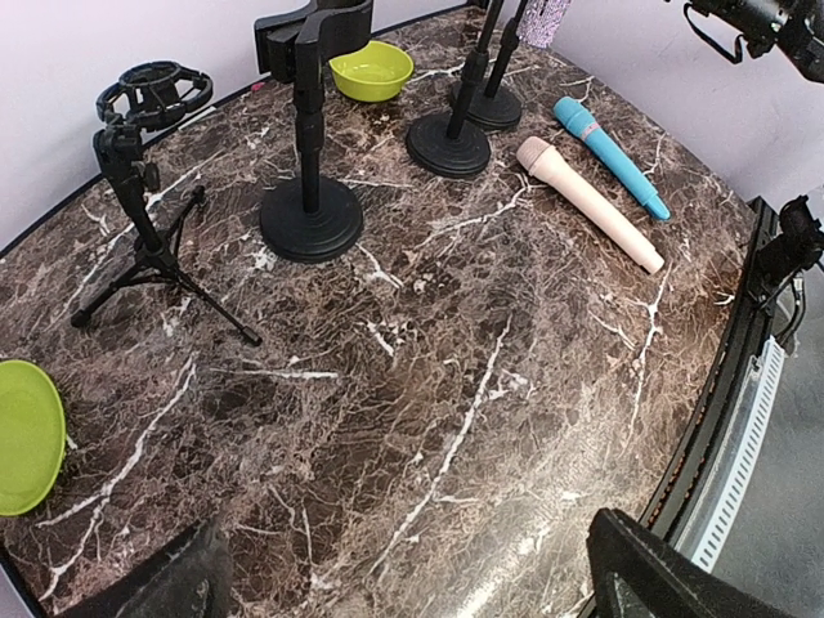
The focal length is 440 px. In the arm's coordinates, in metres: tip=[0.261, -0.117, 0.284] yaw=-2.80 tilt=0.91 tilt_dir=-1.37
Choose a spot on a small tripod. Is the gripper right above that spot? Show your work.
Small tripod: pixel (159, 108)
Going straight down, the gripper lands at: (353, 530)
Offset right in the picture ≈ -0.164 m
Offset up in the picture ≈ 0.260 m
Picture right, in the arm's axes = (cos(yaw), sin(yaw)) = (cos(-2.80), sin(-2.80)) = (-0.942, -0.335)
Picture up, in the arm's axes = (-sin(yaw), cos(yaw)) = (0.335, -0.942)
Move = offset right × picture right + offset up × picture up = -0.164 × (-0.942, -0.335) + 0.260 × (0.335, -0.942) = (0.242, -0.190) m
New position = tip + move = (0.261, -0.117) + (0.242, -0.190) = (0.503, -0.307) m
Length of the move = √(0.242² + (-0.190)²) = 0.308 m
Lined up (within 0.02 m)? 0.308 ≥ 0.02, so no
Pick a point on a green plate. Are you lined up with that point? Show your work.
Green plate: pixel (32, 421)
Going straight down, the gripper lands at: (353, 530)
Offset right in the picture ≈ -0.312 m
Offset up in the picture ≈ 0.059 m
Picture right, in the arm's axes = (cos(yaw), sin(yaw)) = (cos(-2.80), sin(-2.80)) = (-0.942, -0.335)
Picture up, in the arm's axes = (-sin(yaw), cos(yaw)) = (0.335, -0.942)
Move = offset right × picture right + offset up × picture up = -0.312 × (-0.942, -0.335) + 0.059 × (0.335, -0.942) = (0.314, 0.049) m
New position = tip + move = (0.261, -0.117) + (0.314, 0.049) = (0.575, -0.068) m
Length of the move = √(0.314² + 0.049²) = 0.318 m
Lined up (within 0.02 m)? 0.318 ≥ 0.02, so no
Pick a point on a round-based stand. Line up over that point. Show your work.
Round-based stand: pixel (301, 237)
Going straight down, the gripper lands at: (353, 530)
Offset right in the picture ≈ -0.060 m
Offset up in the picture ≈ 0.269 m
Picture right, in the arm's axes = (cos(yaw), sin(yaw)) = (cos(-2.80), sin(-2.80)) = (-0.942, -0.335)
Picture up, in the arm's axes = (-sin(yaw), cos(yaw)) = (0.335, -0.942)
Move = offset right × picture right + offset up × picture up = -0.060 × (-0.942, -0.335) + 0.269 × (0.335, -0.942) = (0.147, -0.233) m
New position = tip + move = (0.261, -0.117) + (0.147, -0.233) = (0.408, -0.350) m
Length of the move = √(0.147² + (-0.233)²) = 0.275 m
Already lined up (within 0.02 m)? 0.275 ≥ 0.02, so no
